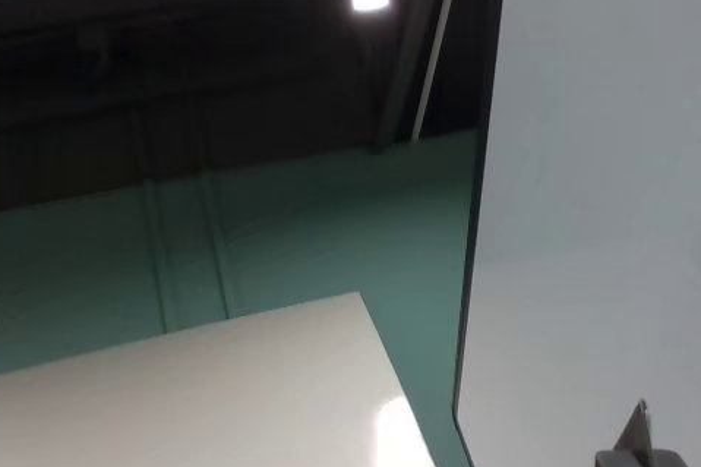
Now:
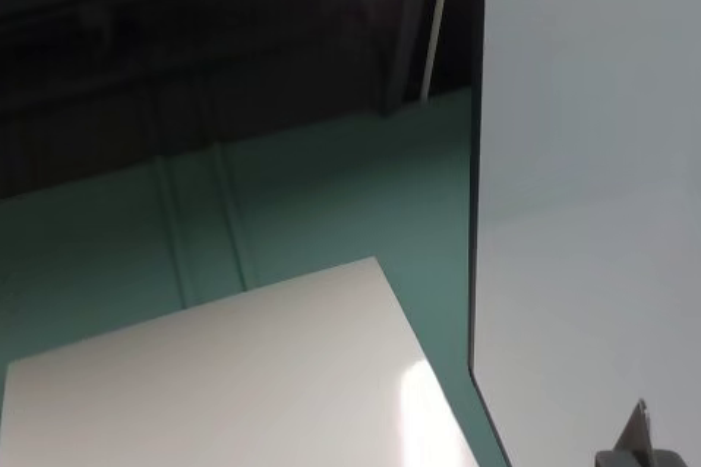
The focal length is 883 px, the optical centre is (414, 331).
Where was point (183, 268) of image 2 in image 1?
[166, 292]
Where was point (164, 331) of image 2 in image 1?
[144, 354]
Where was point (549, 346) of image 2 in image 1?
[536, 387]
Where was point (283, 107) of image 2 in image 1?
[275, 140]
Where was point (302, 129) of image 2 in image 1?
[292, 162]
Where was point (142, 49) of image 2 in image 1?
[139, 74]
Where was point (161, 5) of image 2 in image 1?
[161, 33]
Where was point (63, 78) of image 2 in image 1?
[58, 98]
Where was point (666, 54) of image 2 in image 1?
[669, 117]
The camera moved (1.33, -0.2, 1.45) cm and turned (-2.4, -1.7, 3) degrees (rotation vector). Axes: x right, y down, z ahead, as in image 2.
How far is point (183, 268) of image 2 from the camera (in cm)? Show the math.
Same point in image 1: (166, 292)
Lens distortion: small
With the camera's turn undone = (166, 292) rotated by (2.4, 1.7, -3) degrees = (191, 268)
Parallax in x = 191 - 183 = 8 px, too small to triangulate
Depth ≈ 197.2 cm
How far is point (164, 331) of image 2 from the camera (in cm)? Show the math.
Same point in image 1: (144, 354)
Lens distortion: small
With the camera's turn undone = (144, 354) rotated by (2.4, 1.7, -3) degrees = (173, 330)
Parallax in x = 173 - 164 = 9 px, too small to triangulate
Depth ≈ 179.2 cm
